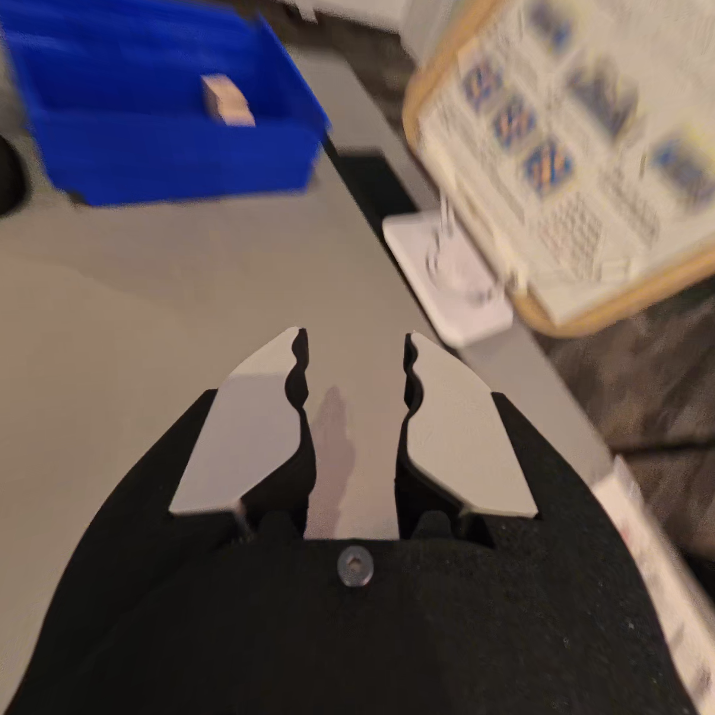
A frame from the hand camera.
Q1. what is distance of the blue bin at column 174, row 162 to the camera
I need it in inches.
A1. 12.8

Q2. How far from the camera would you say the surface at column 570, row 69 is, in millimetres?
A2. 262

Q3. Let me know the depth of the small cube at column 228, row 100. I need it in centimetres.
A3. 41.1

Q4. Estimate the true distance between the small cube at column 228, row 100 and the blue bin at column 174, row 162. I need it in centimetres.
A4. 16.5

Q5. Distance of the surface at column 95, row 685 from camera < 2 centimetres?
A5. no

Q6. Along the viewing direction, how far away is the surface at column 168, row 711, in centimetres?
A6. 3.6

